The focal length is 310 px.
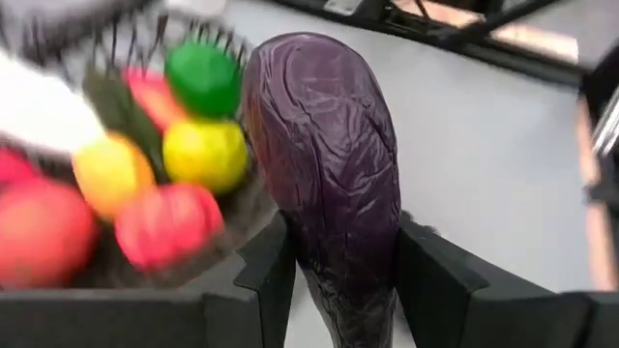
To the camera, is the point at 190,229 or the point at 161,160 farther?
the point at 161,160

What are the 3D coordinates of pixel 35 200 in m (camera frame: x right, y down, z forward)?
(-0.205, 0.017, 0.229)

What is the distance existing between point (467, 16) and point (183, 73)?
57.9 cm

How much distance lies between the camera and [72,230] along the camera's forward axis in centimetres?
22.7

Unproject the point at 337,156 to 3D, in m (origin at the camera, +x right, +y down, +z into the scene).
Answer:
(0.006, -0.005, 0.079)

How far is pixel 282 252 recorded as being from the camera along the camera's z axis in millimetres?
80

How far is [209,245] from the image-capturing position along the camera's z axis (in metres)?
0.244

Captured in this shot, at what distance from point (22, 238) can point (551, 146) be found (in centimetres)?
57.0

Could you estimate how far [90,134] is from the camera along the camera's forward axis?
28.9 centimetres

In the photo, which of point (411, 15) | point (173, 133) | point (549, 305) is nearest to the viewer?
point (549, 305)

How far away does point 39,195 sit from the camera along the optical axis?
234mm

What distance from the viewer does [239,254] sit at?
0.076m

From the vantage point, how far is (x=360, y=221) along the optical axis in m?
0.084

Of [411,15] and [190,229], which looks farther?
[411,15]

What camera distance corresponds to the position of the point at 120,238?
0.225 meters

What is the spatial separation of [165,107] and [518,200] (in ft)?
1.320

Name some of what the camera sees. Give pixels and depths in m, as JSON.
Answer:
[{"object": "purple eggplant", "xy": [329, 164], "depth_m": 0.079}]

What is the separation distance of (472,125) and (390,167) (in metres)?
0.403
